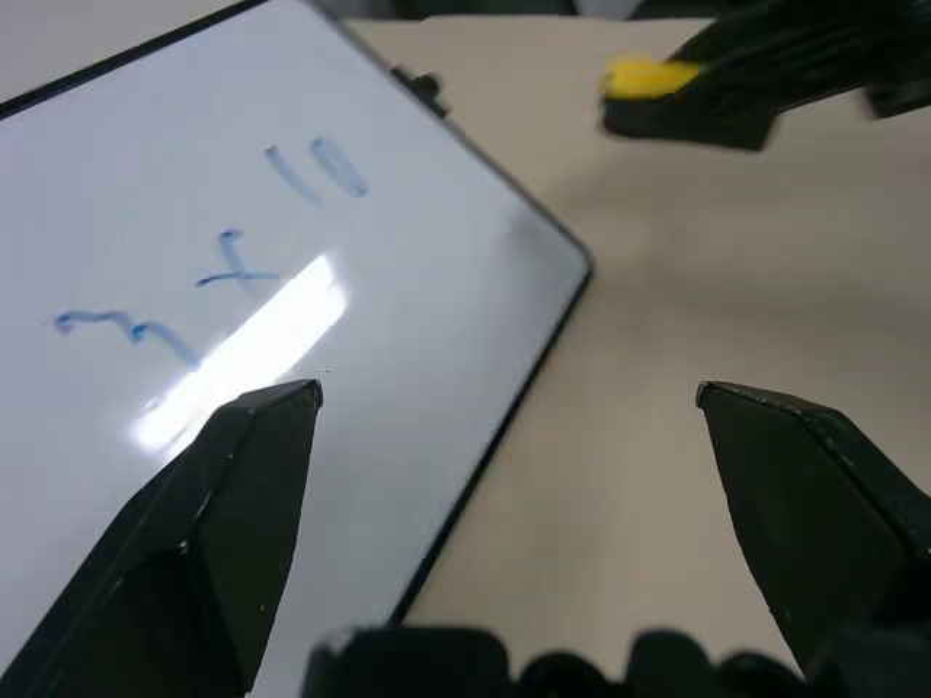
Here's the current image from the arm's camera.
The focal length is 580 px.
In the real scene, the yellow eraser at (632, 79) and the whiteboard at (237, 214) are separated by 6.1 in, point to point.
The yellow eraser has a depth from the camera of 8.6 in.
The physical length of the yellow eraser comes to roughly 1.3 in.
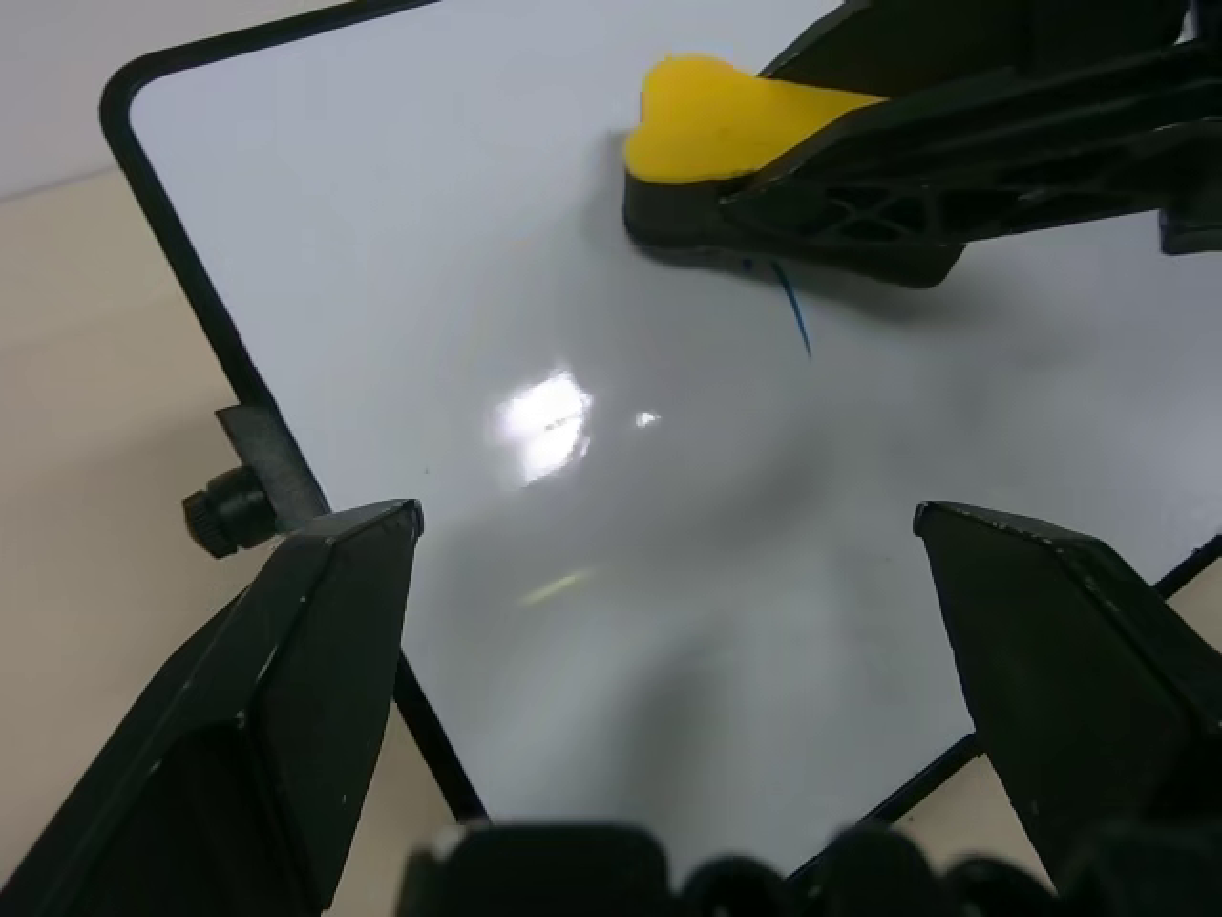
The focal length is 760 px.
In the real scene, the whiteboard at (673, 631) and the small black knob at (231, 514) are separated by 3.2 in, point to point.
The whiteboard has a depth from the camera of 5.7 in.
